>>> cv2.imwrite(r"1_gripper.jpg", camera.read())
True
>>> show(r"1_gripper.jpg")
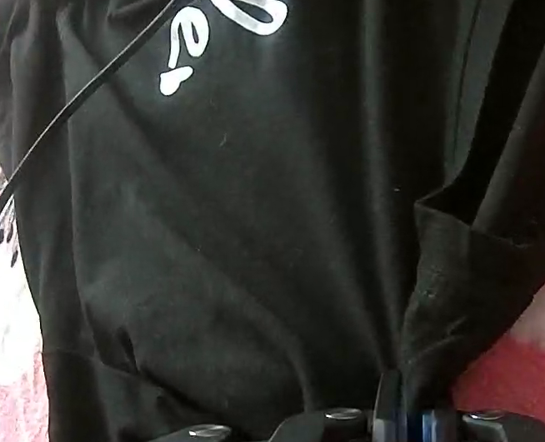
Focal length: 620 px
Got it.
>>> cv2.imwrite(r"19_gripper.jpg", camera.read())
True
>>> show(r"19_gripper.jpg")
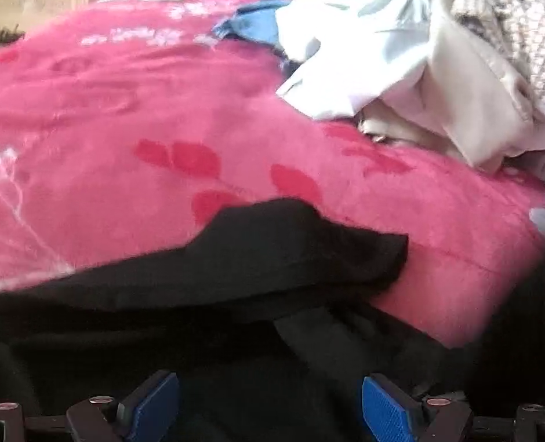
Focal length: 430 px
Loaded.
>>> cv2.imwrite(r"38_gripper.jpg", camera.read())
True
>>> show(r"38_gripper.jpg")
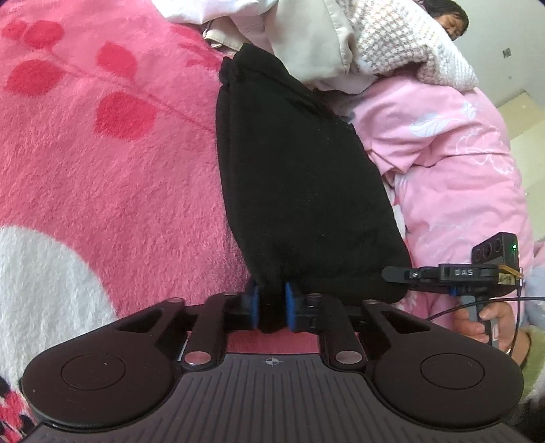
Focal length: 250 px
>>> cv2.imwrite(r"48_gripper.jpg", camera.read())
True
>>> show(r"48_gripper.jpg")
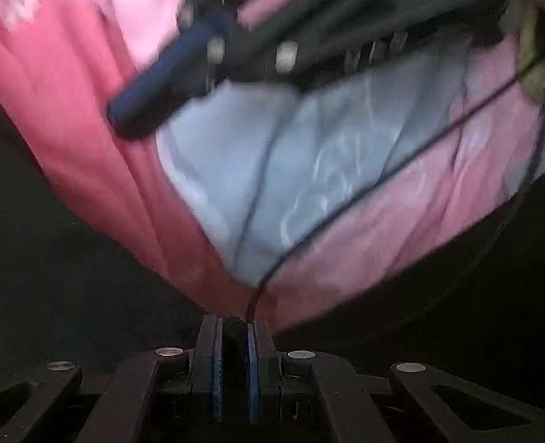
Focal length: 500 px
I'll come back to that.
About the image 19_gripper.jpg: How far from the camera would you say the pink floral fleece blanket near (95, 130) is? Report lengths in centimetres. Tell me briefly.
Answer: Around 34.6 cm.
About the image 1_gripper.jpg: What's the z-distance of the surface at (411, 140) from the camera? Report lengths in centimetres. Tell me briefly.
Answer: Depth: 17.8 cm.
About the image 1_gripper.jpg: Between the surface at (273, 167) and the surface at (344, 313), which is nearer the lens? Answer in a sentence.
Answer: It's the surface at (344, 313).
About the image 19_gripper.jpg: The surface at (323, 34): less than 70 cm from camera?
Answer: yes
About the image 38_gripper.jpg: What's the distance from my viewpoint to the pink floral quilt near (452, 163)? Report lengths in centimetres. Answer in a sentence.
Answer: The depth is 34.7 cm.
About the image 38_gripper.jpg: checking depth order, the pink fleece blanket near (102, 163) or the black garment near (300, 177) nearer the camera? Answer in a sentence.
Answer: The pink fleece blanket is closer to the camera.
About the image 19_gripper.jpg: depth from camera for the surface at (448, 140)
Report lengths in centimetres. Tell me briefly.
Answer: 46.5 cm from the camera.
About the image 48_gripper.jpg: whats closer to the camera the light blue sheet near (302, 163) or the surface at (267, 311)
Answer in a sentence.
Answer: I'd say the light blue sheet near (302, 163).
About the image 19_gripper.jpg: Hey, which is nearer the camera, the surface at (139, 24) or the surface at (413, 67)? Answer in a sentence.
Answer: The surface at (413, 67) is nearer the lens.
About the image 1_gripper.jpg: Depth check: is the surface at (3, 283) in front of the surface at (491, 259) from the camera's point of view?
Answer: no
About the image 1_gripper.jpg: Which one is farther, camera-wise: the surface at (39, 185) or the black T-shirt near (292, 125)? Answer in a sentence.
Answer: It would be the surface at (39, 185).
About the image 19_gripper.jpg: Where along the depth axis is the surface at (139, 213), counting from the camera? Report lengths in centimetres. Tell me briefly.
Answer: Roughly 28.8 cm.
